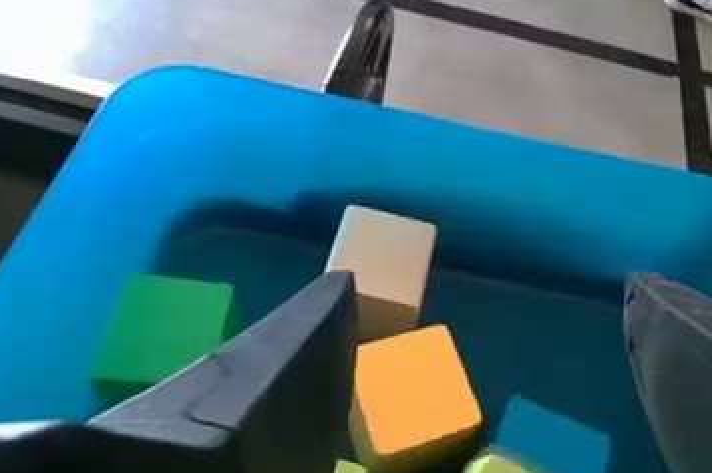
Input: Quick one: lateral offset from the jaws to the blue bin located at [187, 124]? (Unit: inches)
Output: 3.4 in to the left
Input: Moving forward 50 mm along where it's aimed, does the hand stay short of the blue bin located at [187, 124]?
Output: yes
